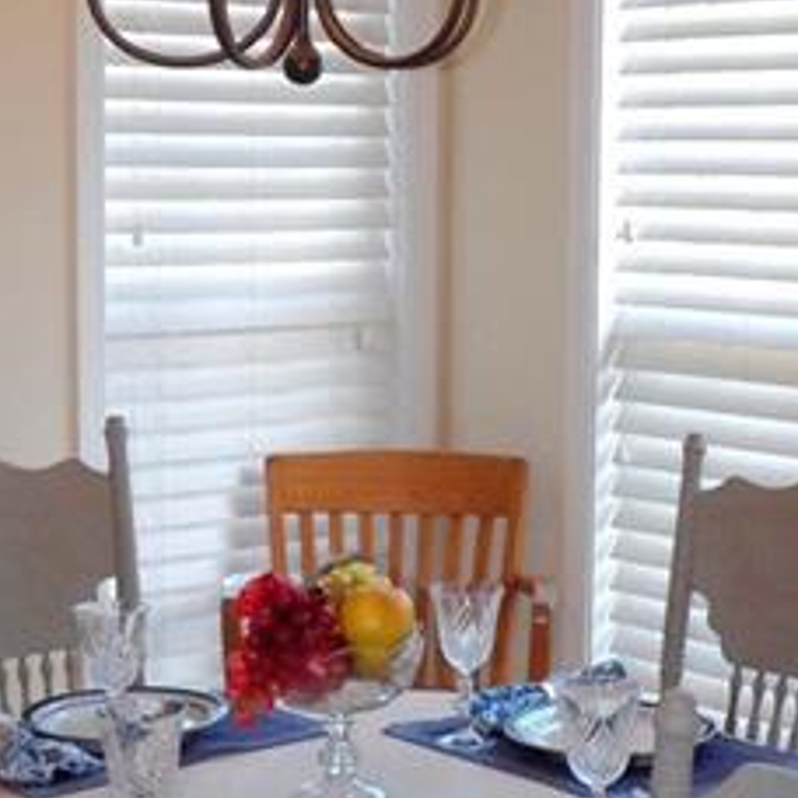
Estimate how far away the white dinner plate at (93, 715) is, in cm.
281.2
